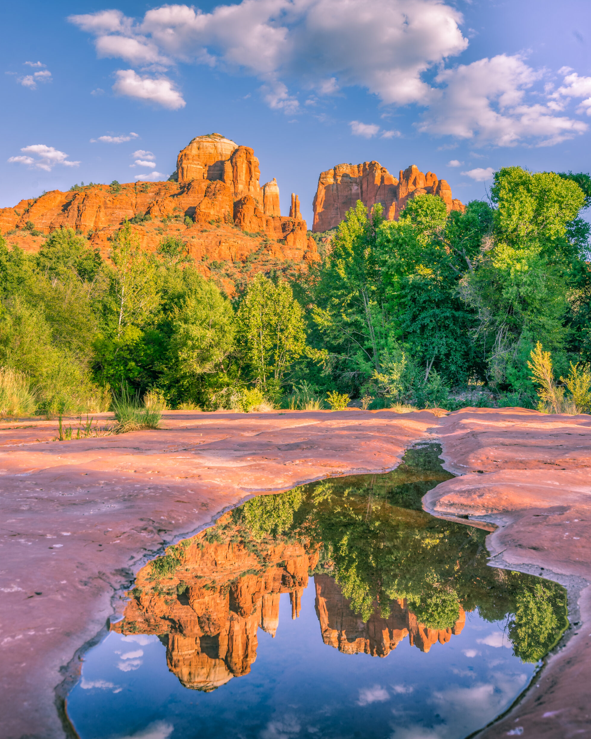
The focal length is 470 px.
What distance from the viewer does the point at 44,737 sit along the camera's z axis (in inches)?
55.0

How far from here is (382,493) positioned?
471 centimetres

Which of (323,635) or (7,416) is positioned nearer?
(323,635)

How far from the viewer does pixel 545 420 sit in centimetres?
981

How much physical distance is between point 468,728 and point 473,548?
71.5 inches

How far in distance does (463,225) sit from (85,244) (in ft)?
167

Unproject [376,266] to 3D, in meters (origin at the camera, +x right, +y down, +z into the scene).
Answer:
(4.12, -5.21, 23.81)

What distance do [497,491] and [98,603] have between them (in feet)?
10.9

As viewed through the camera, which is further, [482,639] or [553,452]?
[553,452]

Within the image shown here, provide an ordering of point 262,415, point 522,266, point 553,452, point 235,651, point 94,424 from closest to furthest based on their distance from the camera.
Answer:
1. point 235,651
2. point 553,452
3. point 94,424
4. point 262,415
5. point 522,266

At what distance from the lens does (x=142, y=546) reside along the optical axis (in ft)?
9.88

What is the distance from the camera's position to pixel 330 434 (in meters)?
7.84

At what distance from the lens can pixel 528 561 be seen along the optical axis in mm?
2805

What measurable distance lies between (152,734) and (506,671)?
1.32m

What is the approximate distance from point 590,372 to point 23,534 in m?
19.4

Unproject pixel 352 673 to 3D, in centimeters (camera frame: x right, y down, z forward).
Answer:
(22, 118, 181)

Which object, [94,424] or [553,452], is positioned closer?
[553,452]

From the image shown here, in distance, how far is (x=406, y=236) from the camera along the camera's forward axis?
21740mm

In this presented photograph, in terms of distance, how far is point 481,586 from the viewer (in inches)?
100

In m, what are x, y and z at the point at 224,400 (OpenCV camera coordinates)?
(-3.17, 1.36, 20.83)

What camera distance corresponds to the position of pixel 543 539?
302cm

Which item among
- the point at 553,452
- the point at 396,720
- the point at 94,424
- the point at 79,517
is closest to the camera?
the point at 396,720

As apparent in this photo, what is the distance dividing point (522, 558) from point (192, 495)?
8.58 ft
